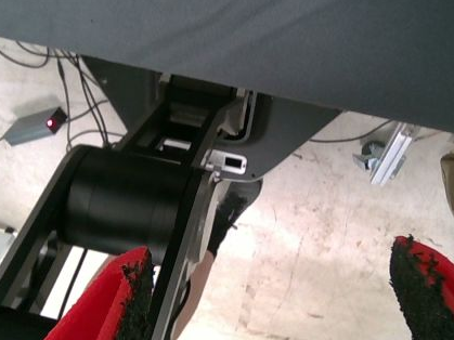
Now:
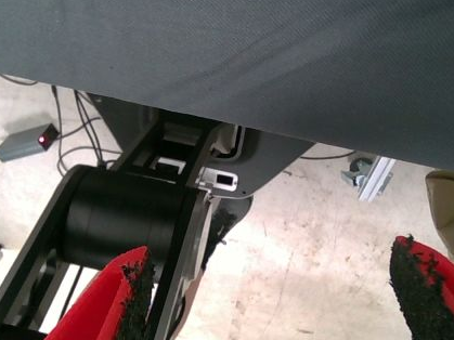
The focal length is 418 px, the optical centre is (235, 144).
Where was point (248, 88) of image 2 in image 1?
[247, 41]
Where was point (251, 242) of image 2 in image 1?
[261, 226]
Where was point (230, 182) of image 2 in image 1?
[238, 165]
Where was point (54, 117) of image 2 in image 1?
[62, 100]
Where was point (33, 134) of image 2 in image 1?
[41, 118]
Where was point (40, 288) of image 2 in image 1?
[41, 271]
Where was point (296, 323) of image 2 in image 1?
[306, 307]
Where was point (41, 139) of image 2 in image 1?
[49, 122]
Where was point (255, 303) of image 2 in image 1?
[265, 288]
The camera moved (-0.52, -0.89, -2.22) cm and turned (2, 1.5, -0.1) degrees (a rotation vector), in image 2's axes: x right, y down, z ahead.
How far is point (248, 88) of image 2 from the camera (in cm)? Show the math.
In image 1: (247, 41)
Lens distortion: small
With the camera's turn undone = (247, 41) rotated by (-2, -1.5, 0.1) degrees = (236, 56)
Shift in y = 56 − 88 = -32 px
Pixels from centre = 56 − 144 = -88 px
Depth = (focal length × move down − pixels from centre × move ahead) ÷ shift = (418 × (-0.89) − (-88) × (-2.22)) ÷ (-32) = (-372.02 − 195.36) ÷ (-32) = -567.38 ÷ (-32) = 17.7 cm
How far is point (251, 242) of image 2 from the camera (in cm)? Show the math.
In image 1: (261, 226)
Lens distortion: small
With the camera's turn undone = (261, 226) rotated by (-2, -1.5, 0.1) degrees = (250, 241)
Shift in x = 250 − 251 = -1 px, too small to triangulate
Estimated depth ≈ 164.7 cm
